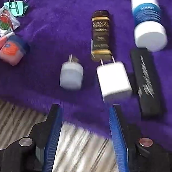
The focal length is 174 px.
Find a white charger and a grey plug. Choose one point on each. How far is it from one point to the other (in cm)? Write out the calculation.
White charger: pixel (113, 82), depth ≈ 15.5 cm
Grey plug: pixel (72, 74), depth ≈ 17.4 cm
Gap across the image ≈ 3.9 cm
Depth gap = 17.4 − 15.5 = 1.9 cm
Distance = √(gap across the image² + depth gap²) = √(3.9² + 1.9²) = 4.3 cm
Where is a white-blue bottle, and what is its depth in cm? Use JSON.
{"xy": [146, 21], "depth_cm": 17.8}
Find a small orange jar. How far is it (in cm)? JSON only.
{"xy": [12, 49], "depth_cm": 20.7}
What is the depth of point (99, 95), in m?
0.177
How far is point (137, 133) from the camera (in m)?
0.086
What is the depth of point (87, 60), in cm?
20.3
